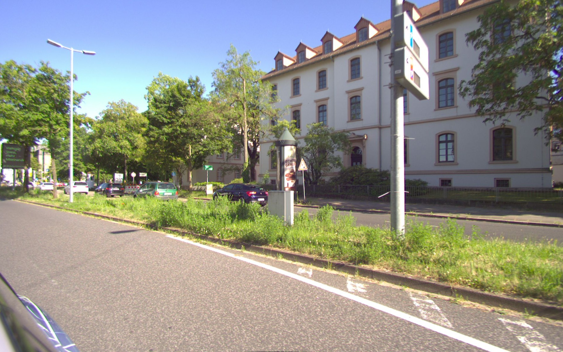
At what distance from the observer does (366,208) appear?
662 inches

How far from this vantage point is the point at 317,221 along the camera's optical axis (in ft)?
25.7

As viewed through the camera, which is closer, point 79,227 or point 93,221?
point 79,227

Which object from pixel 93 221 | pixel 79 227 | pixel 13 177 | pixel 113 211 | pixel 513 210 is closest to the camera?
pixel 79 227

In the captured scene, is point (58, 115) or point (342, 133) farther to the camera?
point (342, 133)

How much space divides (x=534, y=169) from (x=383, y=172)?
913 cm

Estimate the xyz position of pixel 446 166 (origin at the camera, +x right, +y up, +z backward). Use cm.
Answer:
(1289, 61, -2232)

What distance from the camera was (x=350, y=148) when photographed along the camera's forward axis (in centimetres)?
2732

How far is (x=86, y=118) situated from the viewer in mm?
21370

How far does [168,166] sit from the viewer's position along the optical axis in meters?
34.3

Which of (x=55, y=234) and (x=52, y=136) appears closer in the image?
(x=55, y=234)

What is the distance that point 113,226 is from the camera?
9480 mm

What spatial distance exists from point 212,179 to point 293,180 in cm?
2926

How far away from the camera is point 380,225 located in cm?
1016

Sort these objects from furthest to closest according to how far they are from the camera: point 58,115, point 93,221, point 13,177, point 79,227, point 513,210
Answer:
point 13,177
point 58,115
point 513,210
point 93,221
point 79,227

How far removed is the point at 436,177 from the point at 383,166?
432 centimetres

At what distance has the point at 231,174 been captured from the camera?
42.4m

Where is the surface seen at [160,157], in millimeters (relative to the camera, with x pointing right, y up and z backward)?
(-13703, 2023, -34269)

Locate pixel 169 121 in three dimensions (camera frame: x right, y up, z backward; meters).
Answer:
(-11.31, 5.44, -30.63)

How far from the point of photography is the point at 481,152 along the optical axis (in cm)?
2085

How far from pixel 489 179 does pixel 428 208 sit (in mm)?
7891

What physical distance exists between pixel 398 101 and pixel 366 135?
71.3ft

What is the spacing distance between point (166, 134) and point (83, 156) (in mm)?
41683
